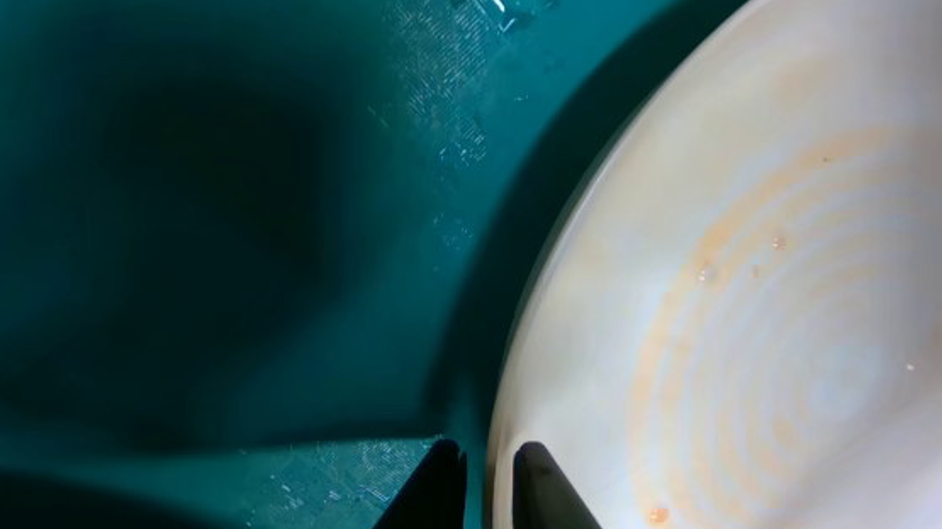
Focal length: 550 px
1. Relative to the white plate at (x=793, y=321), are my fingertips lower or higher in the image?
lower
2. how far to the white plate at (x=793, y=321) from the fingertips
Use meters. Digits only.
0.07
